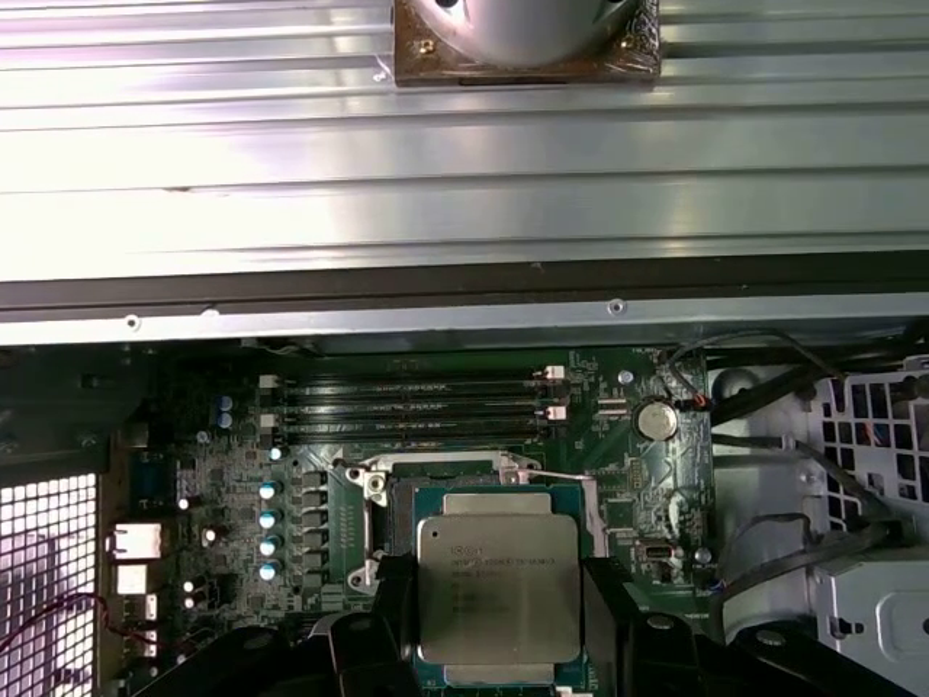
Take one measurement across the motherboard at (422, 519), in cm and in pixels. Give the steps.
Actual size ≈ 28.3 cm
Edges: (173, 519), (711, 519)
Size in pixels = 711 - 173 = 538 px
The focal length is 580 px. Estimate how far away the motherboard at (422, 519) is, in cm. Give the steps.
Depth = focal length * actual size / size in pixels = 580 * 28.3 / 538 = 30.5 cm
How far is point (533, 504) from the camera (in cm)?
15.6
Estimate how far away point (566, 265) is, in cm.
16.3
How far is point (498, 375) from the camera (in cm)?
30.8
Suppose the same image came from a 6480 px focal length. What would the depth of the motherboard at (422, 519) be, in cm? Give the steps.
Depth = focal length * actual size / size in pixels = 6480 * 28.3 / 538 = 340.9 cm
